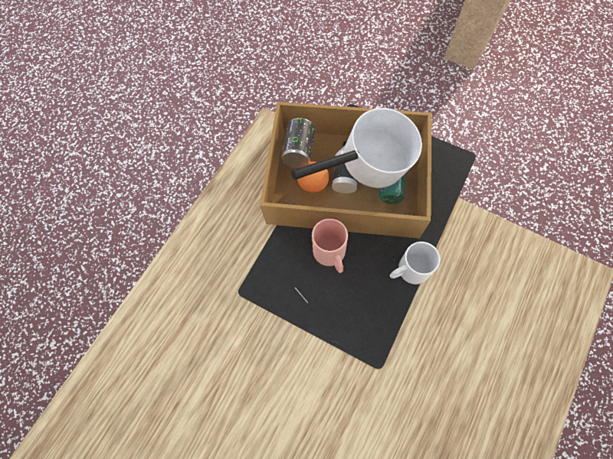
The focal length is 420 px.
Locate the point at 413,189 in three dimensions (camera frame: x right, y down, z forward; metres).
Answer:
(0.287, -0.108, 1.121)

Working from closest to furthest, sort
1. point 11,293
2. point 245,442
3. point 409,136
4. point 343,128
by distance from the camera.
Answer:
point 245,442 < point 409,136 < point 343,128 < point 11,293

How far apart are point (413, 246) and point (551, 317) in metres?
0.37

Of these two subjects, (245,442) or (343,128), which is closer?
(245,442)

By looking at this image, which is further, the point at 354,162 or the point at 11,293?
the point at 11,293

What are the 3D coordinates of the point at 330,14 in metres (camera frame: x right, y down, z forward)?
(0.127, -1.138, 2.205)

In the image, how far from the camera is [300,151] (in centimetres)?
101.6

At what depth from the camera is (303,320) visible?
1.01 meters

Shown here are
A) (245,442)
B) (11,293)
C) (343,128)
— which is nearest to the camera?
(245,442)

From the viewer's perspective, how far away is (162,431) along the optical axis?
3.068 ft

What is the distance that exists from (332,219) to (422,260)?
26.2 centimetres

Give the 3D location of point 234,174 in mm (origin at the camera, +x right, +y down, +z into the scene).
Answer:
(-201, -155, 1163)

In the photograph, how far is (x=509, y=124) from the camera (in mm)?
1923

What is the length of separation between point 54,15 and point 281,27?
1247mm

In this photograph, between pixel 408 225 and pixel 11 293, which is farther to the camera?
pixel 11 293

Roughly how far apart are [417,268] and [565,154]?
4.176 feet

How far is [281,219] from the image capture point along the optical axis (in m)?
1.06

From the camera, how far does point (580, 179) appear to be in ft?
5.94

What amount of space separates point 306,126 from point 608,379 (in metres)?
1.44

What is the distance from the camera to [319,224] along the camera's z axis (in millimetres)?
982

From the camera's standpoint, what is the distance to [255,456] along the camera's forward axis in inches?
35.84

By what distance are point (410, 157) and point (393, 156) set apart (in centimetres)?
4.9

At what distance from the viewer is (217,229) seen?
1.10 meters
